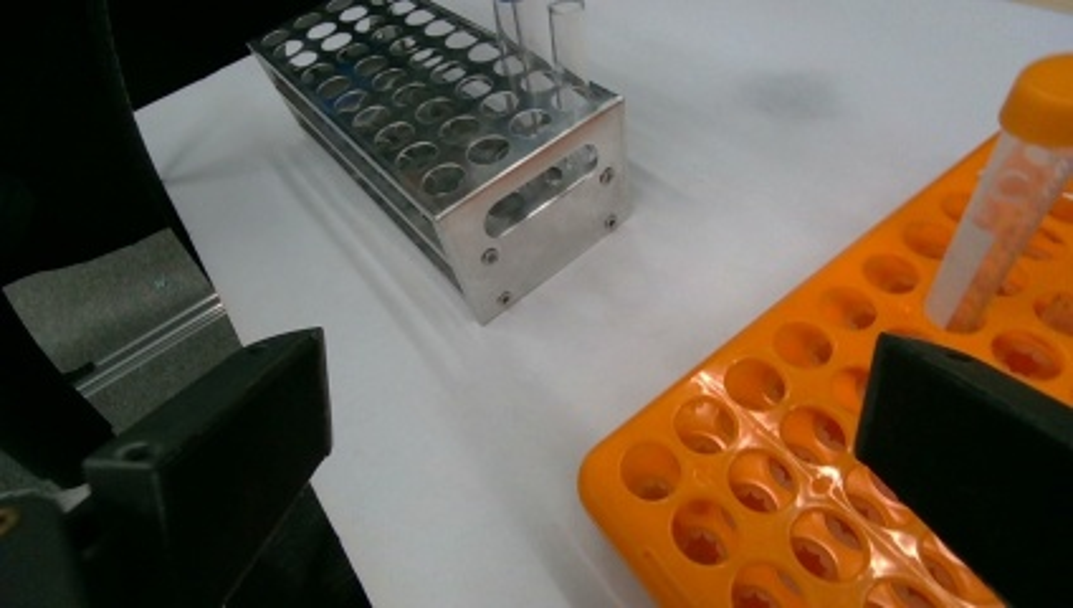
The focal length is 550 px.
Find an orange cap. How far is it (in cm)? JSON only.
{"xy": [1038, 110], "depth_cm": 11.9}
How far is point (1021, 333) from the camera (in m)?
0.172
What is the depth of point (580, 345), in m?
0.256
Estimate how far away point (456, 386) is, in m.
0.256
